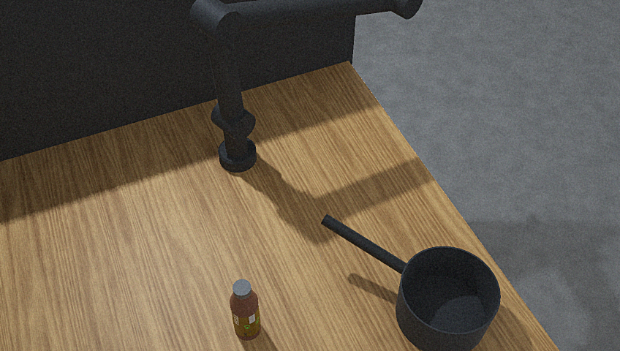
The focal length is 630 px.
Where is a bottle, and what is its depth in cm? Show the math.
Position in the image: (245, 311)
Endpoints: (231, 311), (258, 308)
Size in pixels = sqrt((258 - 231)^2 + (311 - 308)^2) = 27 px
True size: about 4.4 cm
Depth = focal length * true size / size in pixels = 630 * 4.4 / 27 = 102.7 cm
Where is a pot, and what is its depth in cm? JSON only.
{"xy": [436, 293], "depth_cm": 117.2}
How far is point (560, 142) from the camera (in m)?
2.393
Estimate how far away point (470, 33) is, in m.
2.806
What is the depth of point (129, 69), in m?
1.335
